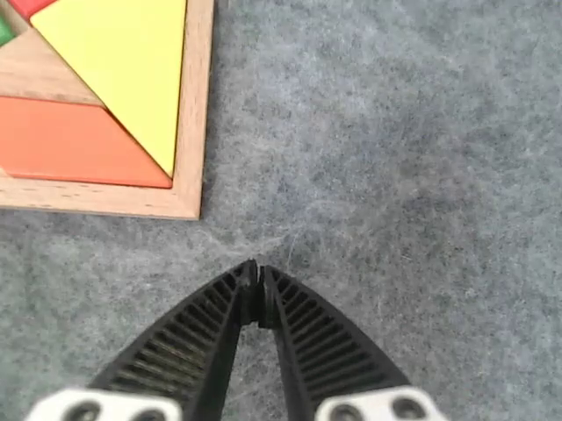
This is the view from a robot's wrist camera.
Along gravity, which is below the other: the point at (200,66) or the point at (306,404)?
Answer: The point at (200,66)
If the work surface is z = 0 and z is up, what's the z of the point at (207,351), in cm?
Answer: 4.5cm
